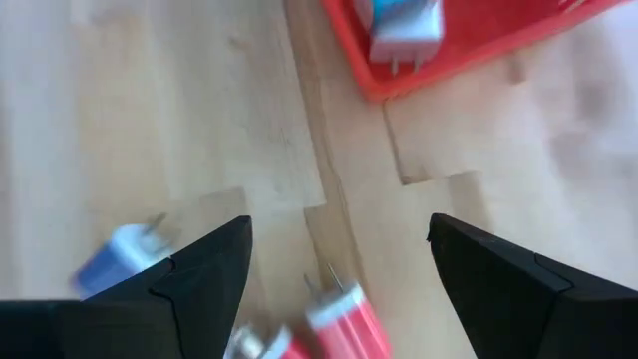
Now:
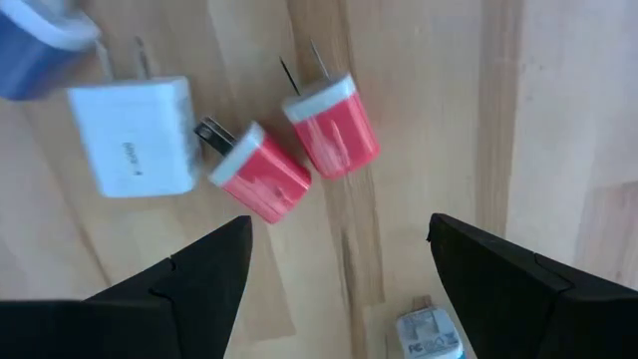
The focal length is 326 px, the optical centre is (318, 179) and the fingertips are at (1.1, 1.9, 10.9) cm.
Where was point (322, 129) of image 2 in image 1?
[340, 333]
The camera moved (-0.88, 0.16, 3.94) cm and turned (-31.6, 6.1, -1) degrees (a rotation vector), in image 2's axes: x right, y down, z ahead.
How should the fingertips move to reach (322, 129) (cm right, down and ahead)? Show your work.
Same point in image 1: (340, 333)
Lens distortion: small
With the camera's turn undone = (340, 333) rotated by (31.6, -6.1, 1) degrees = (303, 143)
Shift in x = 303 - 322 = -19 px
Pixels from centre = 303 - 318 = -15 px
Depth = (focal length * move right - pixels from centre * move ahead) / shift = (326 * (-0.88) - (-15) * 3.94) / (-19) = (-286.88 - (-59.1)) / (-19) = -227.78 / (-19) = 12.0 cm
Right of the camera = (x - centre x) * depth / focal length = (322 - 318) * 12.0 / 326 = 0.1 cm
Down from the camera = (y - centre y) * depth / focal length = (129 - 179) * 12.0 / 326 = -1.8 cm
From the fingertips = (right, down, depth) - fingertips = (0.1, -1.8, 12.0) - (1.1, 1.9, 10.9) = (-1.0, -3.7, 1.1) cm
Between the fingers? no
